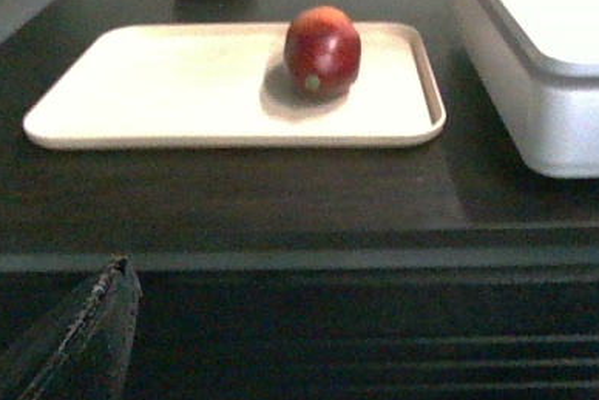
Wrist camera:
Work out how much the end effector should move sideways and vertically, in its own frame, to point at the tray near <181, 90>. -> Left: 13.2 cm and down: 15.4 cm.
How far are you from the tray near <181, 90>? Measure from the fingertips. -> 44.0 cm.
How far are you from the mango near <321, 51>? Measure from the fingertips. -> 37.5 cm.
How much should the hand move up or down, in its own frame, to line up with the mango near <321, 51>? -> Down: 10.7 cm.
